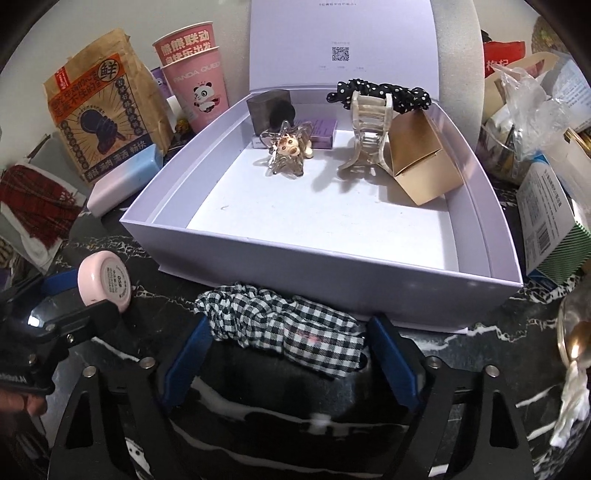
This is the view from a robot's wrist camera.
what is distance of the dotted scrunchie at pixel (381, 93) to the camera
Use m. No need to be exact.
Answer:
The dotted scrunchie at pixel (381, 93) sits about 0.14 metres away.
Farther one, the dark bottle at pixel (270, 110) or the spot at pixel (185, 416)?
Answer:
It would be the dark bottle at pixel (270, 110).
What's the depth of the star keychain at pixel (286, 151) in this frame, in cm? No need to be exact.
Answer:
The depth is 18 centimetres.
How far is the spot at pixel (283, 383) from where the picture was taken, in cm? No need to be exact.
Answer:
Roughly 11 centimetres.
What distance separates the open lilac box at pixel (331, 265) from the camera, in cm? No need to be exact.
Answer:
The open lilac box at pixel (331, 265) sits about 9 centimetres away.
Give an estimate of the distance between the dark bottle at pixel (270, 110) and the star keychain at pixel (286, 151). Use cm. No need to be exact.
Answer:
I'd say 6 centimetres.
